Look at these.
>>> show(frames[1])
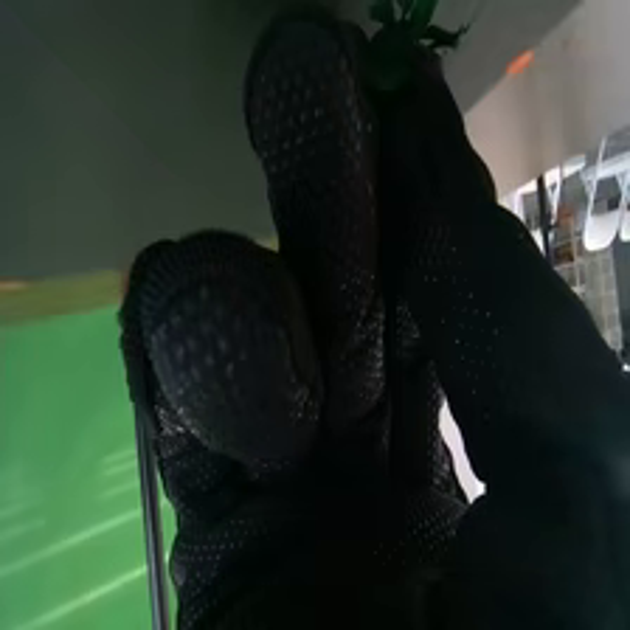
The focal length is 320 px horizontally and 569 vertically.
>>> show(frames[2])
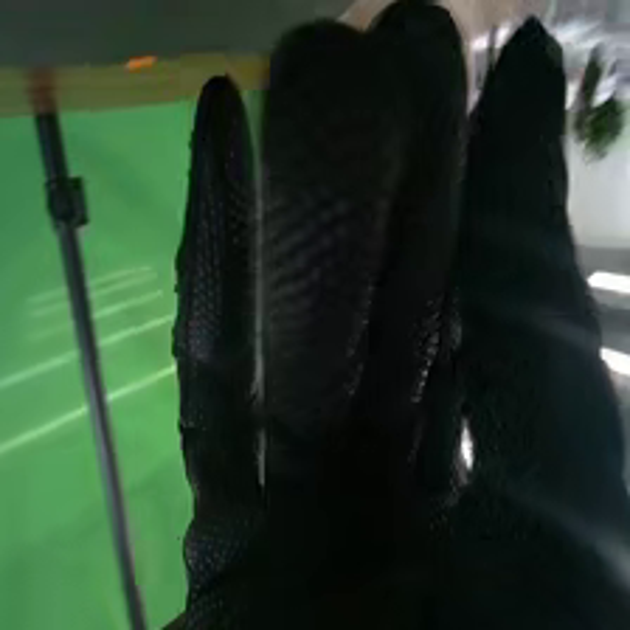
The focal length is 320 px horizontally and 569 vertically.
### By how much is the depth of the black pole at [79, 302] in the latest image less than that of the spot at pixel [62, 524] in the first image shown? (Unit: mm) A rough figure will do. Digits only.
657

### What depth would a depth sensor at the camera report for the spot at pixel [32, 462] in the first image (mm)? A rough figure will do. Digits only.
1008

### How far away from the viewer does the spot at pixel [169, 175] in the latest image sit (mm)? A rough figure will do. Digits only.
1135

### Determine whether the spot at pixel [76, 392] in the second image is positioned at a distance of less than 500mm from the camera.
No.

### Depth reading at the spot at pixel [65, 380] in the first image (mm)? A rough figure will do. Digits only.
1056

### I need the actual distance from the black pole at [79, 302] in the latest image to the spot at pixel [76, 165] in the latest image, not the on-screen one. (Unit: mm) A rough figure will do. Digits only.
833

